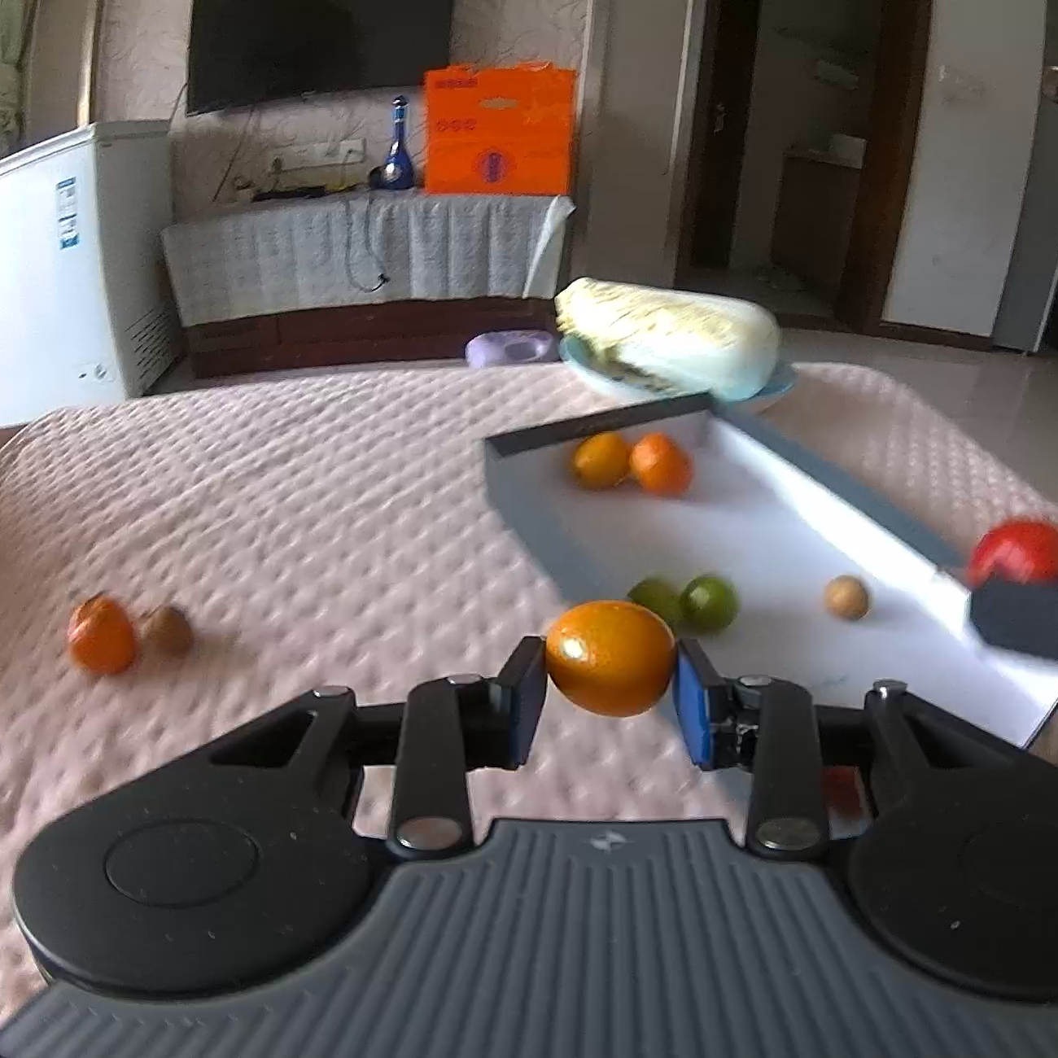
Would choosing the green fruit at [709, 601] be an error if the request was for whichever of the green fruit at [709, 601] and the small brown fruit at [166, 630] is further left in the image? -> Yes.
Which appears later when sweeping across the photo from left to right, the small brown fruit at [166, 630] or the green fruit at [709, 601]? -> The green fruit.
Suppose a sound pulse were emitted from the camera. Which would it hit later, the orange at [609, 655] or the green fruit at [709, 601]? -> The green fruit.
